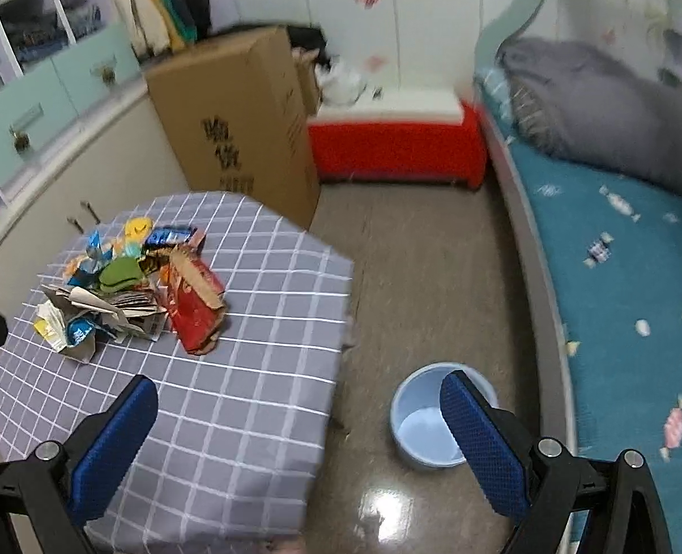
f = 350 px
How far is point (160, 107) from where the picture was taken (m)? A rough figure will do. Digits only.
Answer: 1.01
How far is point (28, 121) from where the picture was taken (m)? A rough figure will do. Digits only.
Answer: 0.60
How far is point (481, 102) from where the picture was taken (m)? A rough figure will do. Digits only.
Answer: 1.38
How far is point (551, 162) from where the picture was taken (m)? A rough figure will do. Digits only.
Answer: 0.98
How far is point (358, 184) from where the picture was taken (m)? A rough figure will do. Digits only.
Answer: 1.68
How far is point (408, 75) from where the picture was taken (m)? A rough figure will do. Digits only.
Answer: 1.49
